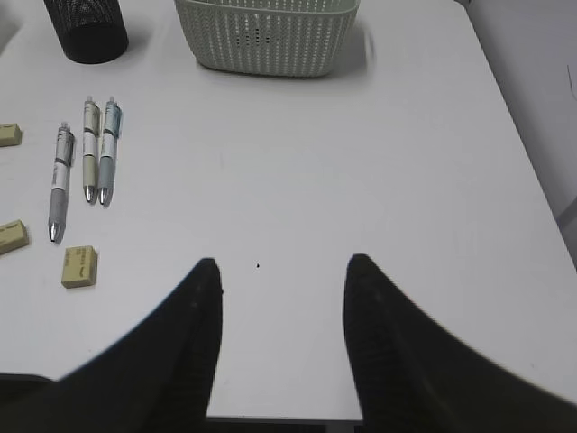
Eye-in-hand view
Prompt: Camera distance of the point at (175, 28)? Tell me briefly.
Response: It's 556 millimetres away.

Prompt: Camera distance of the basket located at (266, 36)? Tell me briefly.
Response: It's 461 millimetres away.

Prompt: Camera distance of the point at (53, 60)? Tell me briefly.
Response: It's 506 millimetres away.

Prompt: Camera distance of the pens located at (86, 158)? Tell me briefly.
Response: It's 412 millimetres away.

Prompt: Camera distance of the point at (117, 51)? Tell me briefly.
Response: It's 515 millimetres away.

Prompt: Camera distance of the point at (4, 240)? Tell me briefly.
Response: It's 353 millimetres away.

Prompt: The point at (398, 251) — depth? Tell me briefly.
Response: The depth is 379 millimetres.

